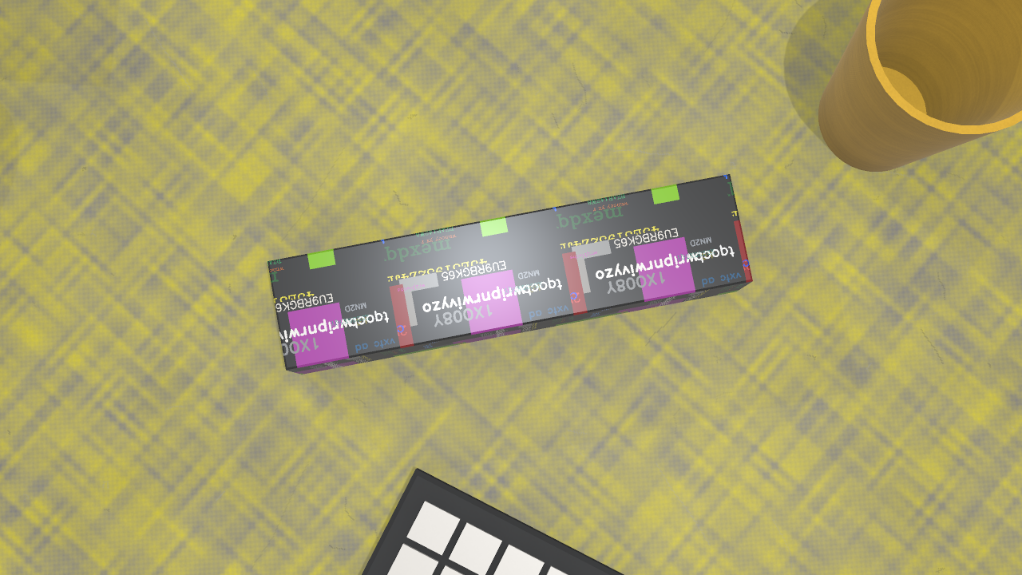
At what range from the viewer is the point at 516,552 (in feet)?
1.663

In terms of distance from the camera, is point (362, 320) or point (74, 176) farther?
point (74, 176)

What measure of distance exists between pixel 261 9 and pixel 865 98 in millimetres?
260

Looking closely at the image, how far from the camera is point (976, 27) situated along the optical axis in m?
0.480

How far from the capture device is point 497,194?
0.541 metres

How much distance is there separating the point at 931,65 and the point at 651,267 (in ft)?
0.482

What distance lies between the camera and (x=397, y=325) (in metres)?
0.495

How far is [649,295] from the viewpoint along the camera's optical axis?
0.496m

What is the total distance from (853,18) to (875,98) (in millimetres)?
117

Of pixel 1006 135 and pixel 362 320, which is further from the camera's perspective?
pixel 1006 135

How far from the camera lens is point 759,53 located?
0.548 metres

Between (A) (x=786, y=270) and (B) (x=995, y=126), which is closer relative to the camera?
(B) (x=995, y=126)

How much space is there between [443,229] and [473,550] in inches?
5.09

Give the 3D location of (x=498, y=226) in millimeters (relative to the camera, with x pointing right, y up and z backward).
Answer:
(-5, 24, -500)

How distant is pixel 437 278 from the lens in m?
0.497

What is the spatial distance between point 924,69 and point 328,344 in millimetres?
271

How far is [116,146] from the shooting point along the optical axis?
21.40 inches

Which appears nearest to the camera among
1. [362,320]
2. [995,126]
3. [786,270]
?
[995,126]

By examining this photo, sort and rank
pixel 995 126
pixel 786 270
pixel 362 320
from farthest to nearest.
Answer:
pixel 786 270 → pixel 362 320 → pixel 995 126

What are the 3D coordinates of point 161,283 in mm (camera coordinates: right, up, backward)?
(-148, 2, -537)

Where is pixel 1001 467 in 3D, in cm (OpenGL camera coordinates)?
(20.5, -7.5, -52.7)

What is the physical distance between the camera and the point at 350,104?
21.48 inches

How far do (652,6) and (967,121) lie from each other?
0.142 m
